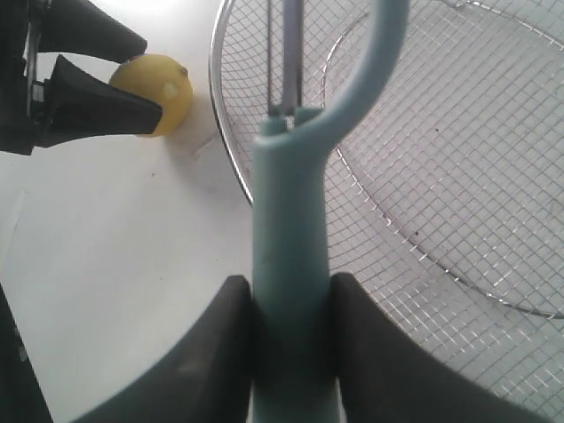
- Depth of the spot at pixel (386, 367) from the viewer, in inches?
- 2.9 inches
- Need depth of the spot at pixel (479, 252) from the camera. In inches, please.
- 9.2 inches
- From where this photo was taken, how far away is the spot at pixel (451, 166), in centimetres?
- 24.8 centimetres
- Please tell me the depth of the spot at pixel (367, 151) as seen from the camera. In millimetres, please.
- 273 millimetres
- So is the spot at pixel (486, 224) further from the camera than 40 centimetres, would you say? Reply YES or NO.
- NO
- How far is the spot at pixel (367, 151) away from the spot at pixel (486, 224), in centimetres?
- 8.0 centimetres
